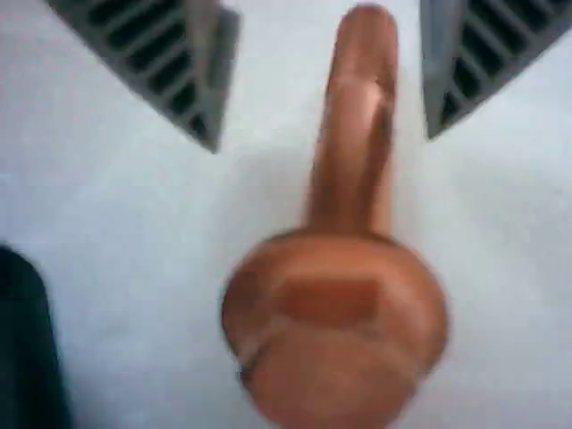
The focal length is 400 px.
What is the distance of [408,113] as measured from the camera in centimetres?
11.1

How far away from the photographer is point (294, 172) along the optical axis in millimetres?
128

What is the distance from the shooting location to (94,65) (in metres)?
0.107

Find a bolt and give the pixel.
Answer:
(335,305)

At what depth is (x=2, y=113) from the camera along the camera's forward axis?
0.387 feet

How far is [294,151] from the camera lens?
0.122 meters
